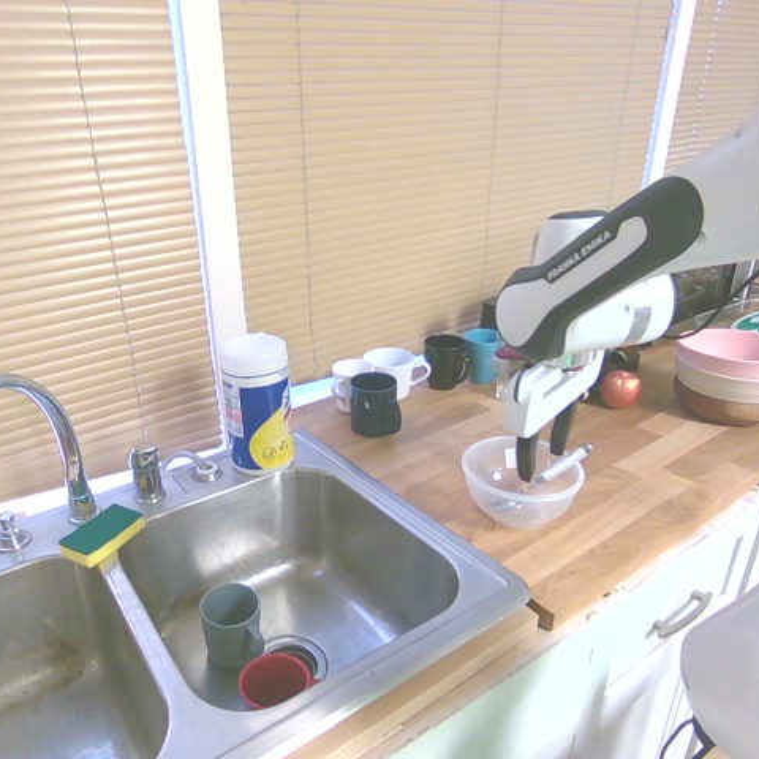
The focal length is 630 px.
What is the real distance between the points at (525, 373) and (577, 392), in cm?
14.0
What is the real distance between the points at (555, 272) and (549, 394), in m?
0.233
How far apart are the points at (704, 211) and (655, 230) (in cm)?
3.3
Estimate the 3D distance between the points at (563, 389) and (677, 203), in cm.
36.3
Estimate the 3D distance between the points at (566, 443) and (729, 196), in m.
0.492
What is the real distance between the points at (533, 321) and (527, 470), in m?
0.287
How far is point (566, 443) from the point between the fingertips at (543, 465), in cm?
4.8
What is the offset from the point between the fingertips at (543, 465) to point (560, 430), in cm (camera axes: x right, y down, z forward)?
2.6, -4.8, 0.5
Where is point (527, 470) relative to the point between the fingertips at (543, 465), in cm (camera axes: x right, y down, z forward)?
-3.8, 0.1, -4.0
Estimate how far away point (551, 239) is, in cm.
70.6
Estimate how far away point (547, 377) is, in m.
0.749
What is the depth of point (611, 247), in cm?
52.3
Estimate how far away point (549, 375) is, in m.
0.751
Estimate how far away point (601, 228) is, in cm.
53.1
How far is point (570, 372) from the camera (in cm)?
77.0
